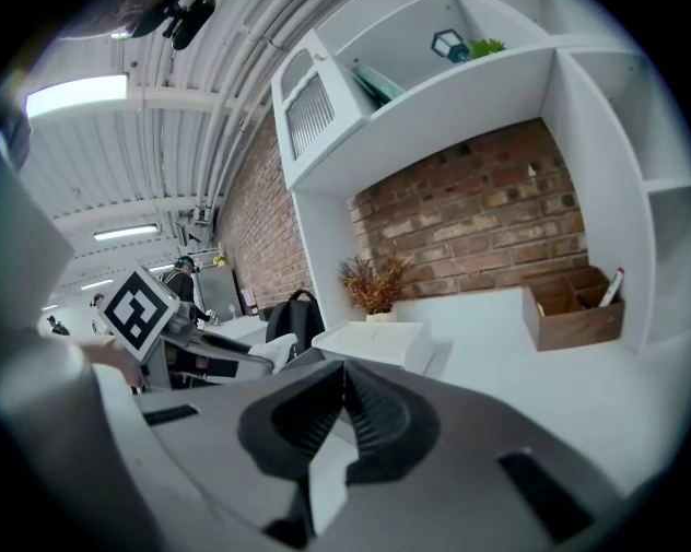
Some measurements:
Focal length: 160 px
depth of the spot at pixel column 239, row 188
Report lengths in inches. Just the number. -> 62.9
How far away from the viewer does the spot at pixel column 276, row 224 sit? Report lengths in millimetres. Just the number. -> 1151
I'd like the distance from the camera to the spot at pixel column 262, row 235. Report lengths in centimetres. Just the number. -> 133.1
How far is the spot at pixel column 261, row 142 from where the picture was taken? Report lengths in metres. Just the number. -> 1.141
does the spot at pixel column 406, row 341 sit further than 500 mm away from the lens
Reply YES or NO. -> NO
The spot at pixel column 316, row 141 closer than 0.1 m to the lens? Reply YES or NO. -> NO
